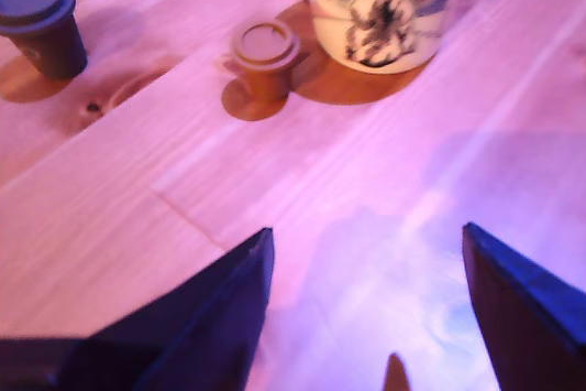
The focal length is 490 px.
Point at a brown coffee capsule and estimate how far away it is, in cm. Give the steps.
Location: (266, 46)
Opposite edges: (266, 21), (266, 100)
Size in pixels = 100 - 21 = 79 px
Physical size ≈ 3.7 cm
Distance = focal length * physical size / size in pixels = 490 * 3.7 / 79 = 22.9 cm
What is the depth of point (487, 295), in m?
0.11
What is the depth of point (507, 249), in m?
0.11
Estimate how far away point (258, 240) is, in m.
0.12
